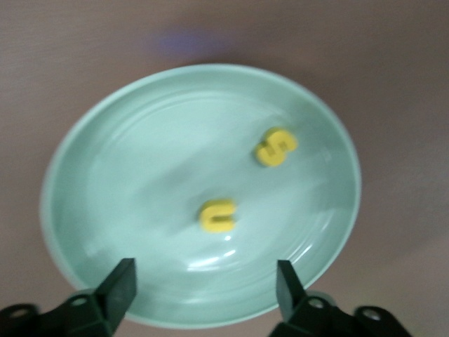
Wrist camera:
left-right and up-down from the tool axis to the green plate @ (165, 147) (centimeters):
left by 2.6 and up by 7.3
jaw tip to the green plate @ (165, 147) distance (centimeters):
7.8
